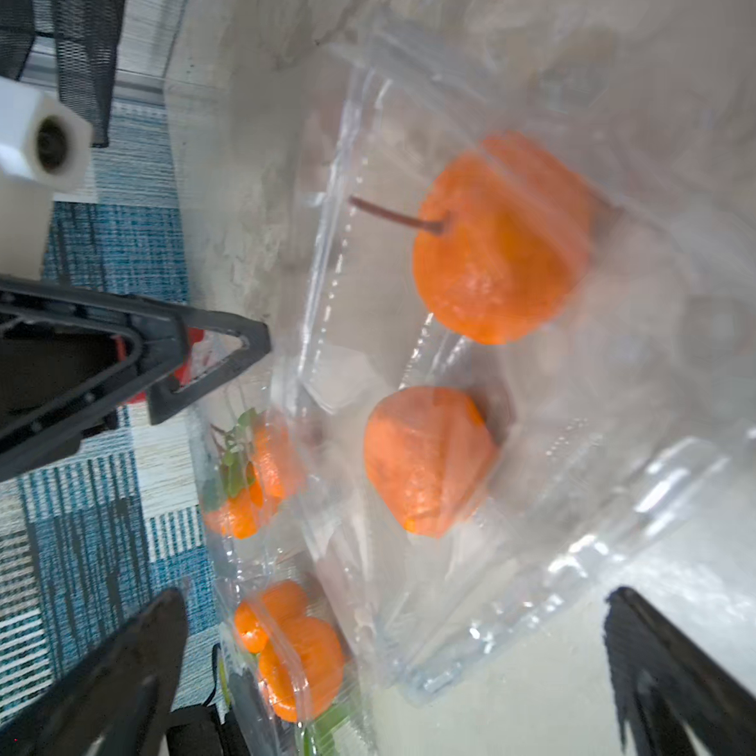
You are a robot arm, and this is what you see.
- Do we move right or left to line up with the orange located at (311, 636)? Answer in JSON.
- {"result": "left"}
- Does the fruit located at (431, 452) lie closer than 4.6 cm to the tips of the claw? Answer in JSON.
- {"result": false}
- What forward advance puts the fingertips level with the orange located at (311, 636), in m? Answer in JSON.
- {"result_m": 0.146}
